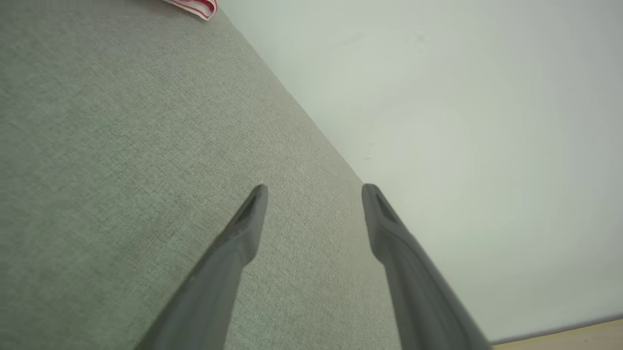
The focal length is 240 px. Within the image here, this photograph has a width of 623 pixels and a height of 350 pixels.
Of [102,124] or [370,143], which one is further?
[370,143]

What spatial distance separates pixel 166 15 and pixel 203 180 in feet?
0.655

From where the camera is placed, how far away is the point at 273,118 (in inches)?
12.20

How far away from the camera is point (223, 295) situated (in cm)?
6.7

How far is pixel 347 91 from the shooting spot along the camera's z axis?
1.892ft

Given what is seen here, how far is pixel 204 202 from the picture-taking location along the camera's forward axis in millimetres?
178

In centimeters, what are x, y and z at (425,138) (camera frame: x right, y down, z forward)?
(29.6, -12.4, 61.5)

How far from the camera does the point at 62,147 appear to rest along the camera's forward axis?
127mm

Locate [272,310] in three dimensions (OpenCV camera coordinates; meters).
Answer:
(-0.031, 0.098, 0.184)

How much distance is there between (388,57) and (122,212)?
571mm

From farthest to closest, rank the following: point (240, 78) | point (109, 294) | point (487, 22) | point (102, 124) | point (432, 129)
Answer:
point (432, 129) → point (487, 22) → point (240, 78) → point (102, 124) → point (109, 294)

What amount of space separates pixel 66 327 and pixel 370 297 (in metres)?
0.276

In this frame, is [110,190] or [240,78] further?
[240,78]

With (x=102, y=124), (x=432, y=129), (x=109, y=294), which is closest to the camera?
(x=109, y=294)

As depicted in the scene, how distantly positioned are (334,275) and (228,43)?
332mm

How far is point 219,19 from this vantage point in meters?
0.344

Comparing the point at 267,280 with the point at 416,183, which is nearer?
the point at 267,280

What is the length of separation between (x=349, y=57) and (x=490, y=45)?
0.298 metres

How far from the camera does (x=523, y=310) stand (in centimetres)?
96.0

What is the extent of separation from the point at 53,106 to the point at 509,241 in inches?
41.40

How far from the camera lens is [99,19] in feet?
0.578

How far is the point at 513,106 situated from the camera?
0.542 metres

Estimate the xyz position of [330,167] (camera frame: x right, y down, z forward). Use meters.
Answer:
(0.031, -0.030, 0.385)
